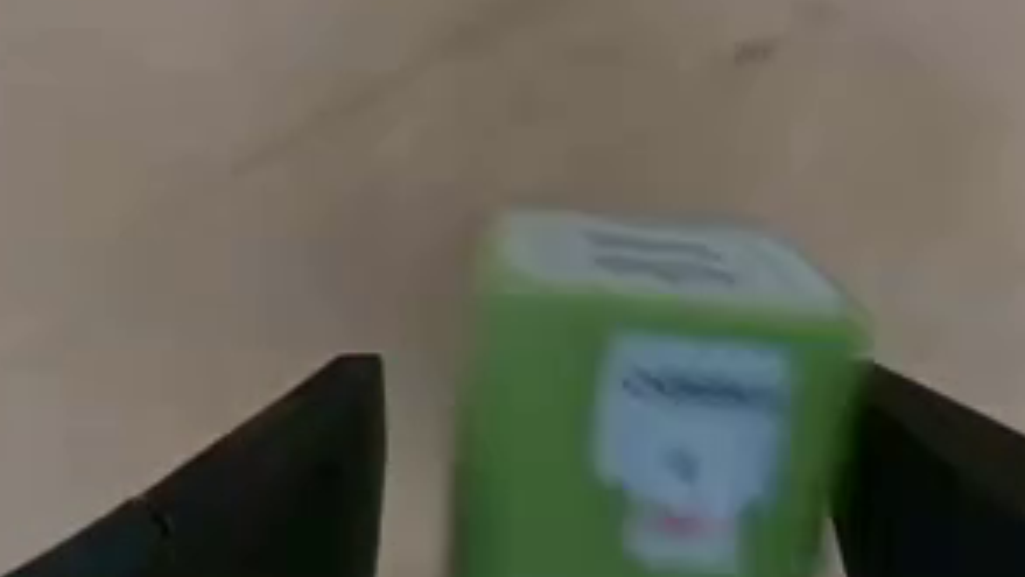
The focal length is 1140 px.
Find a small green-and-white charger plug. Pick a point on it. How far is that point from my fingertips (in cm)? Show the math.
Where the fingertips would meet: at (570, 407), depth ≈ 11.0 cm
Small green-and-white charger plug: at (648, 480), depth ≈ 8.3 cm
Ahead = object depth − fingertip depth = 8.3 − 11.0 = -2.7 cm
Right of the fingertips ≈ 0.3 cm
Down from the fingertips ≈ 0.1 cm
Total distance = √(ahead² + right² + down²) = √((-2.7)² + 0.3² + 0.1²) = 2.7 cm
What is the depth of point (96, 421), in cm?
11.2
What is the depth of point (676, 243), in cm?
9.9
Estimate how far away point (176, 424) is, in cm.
11.3
